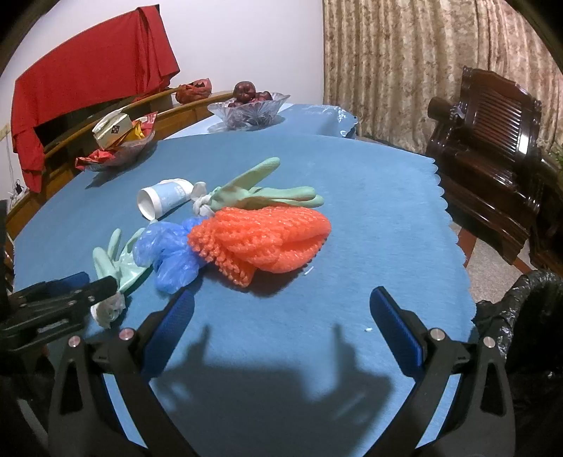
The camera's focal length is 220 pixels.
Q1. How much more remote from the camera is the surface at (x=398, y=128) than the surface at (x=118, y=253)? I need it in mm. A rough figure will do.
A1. 1461 millimeters

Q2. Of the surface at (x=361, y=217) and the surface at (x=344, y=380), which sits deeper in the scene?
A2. The surface at (x=361, y=217)

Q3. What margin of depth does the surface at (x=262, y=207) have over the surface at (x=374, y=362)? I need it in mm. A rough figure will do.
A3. 84 millimeters

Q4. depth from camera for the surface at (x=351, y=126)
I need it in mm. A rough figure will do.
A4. 839 millimeters

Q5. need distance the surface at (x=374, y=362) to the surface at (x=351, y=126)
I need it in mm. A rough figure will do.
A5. 931 millimeters

